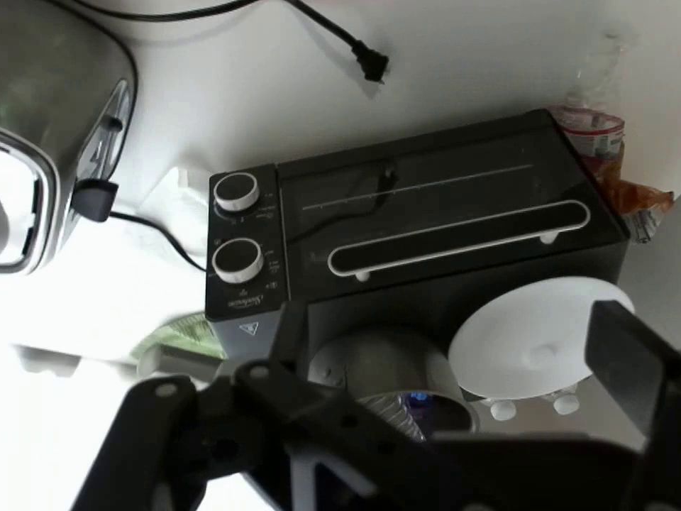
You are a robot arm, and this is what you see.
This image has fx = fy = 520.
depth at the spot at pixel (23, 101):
35 cm.
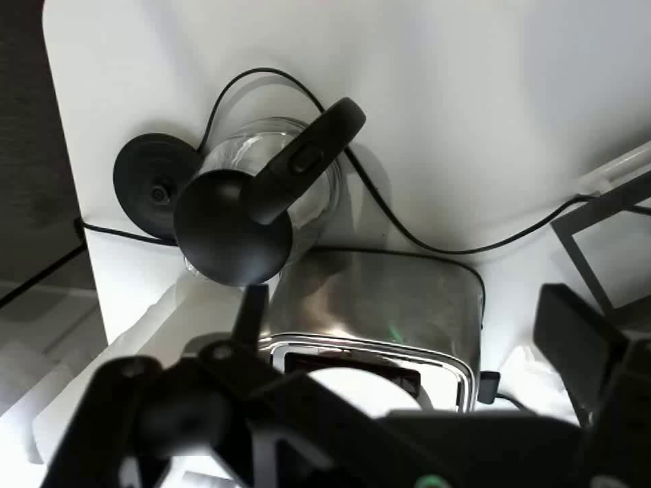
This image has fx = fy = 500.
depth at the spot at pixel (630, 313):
60 cm.
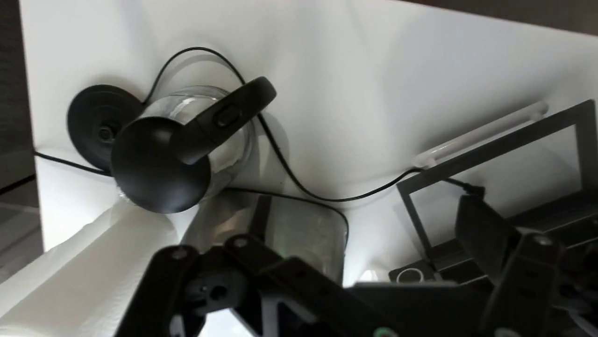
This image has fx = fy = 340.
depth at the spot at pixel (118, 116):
52 cm.
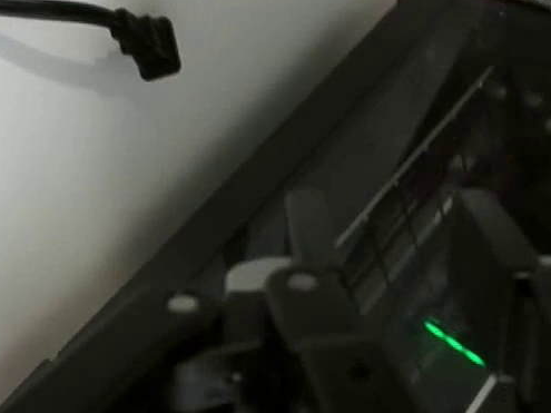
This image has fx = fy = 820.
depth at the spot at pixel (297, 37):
42 cm.
